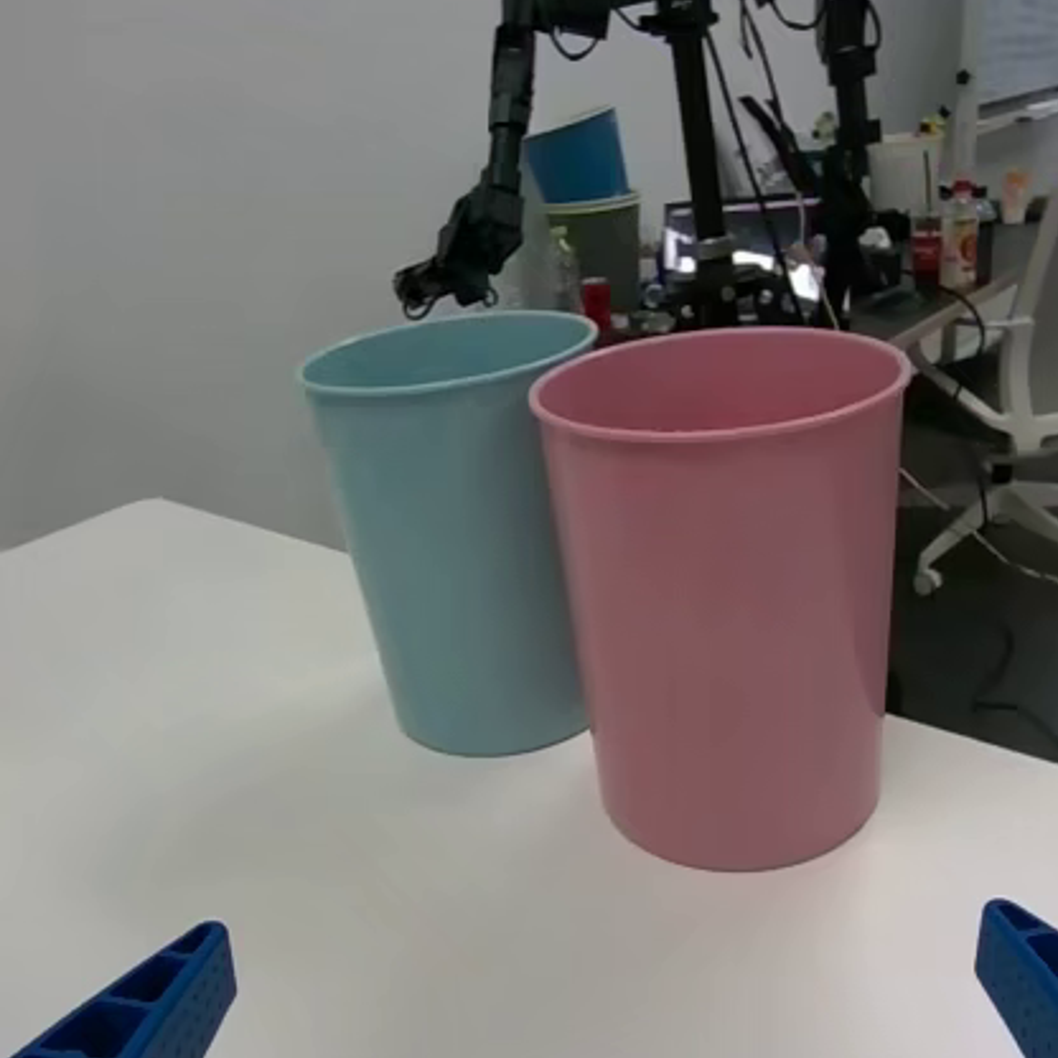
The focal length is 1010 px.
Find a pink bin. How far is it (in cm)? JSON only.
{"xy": [726, 545], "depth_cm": 38.9}
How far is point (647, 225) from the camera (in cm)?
236.9
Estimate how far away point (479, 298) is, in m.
1.07
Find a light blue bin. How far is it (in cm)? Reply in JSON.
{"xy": [438, 474], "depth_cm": 49.7}
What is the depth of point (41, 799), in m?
0.60
